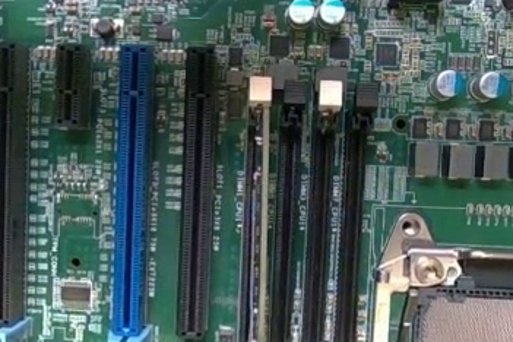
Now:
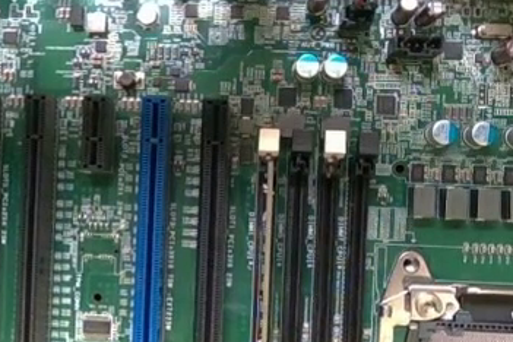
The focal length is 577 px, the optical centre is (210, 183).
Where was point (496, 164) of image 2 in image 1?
[504, 119]
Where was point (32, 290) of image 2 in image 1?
[5, 254]
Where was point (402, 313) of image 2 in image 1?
[401, 279]
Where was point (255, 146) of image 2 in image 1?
[244, 100]
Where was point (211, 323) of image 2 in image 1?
[196, 290]
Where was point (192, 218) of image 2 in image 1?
[176, 178]
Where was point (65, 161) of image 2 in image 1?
[38, 117]
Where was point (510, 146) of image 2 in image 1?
out of view
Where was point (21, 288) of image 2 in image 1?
out of view
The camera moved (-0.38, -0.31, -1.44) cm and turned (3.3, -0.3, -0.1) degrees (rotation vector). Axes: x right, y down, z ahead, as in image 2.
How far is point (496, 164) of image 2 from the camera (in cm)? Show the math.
Same point in image 1: (504, 119)
Lens distortion: small
With the camera's turn undone = (504, 119) rotated by (-3.3, 0.3, 0.1) degrees = (507, 153)
Disparity in x = 507 - 496 = 11 px
Pixels from centre = 507 - 210 = 297 px
Depth = (focal length * move right - pixels from centre * move ahead) / disparity = (577 * (-0.38) - 297 * (-1.44)) / 11 = (-219.26 - (-427.68)) / 11 = 208.42 / 11 = 18.9 cm
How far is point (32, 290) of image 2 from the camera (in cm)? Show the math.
Same point in image 1: (5, 254)
Lens distortion: small
With the camera's turn undone = (5, 254) rotated by (-3.3, 0.3, 0.1) degrees = (6, 287)
Disparity in x = 6 - 32 = -26 px
Pixels from centre = 6 - 210 = -204 px
Depth = (focal length * move right - pixels from centre * move ahead) / disparity = (577 * (-0.38) - (-204) * (-1.44)) / (-26) = (-219.26 - 293.76) / (-26) = -513.02 / (-26) = 19.7 cm
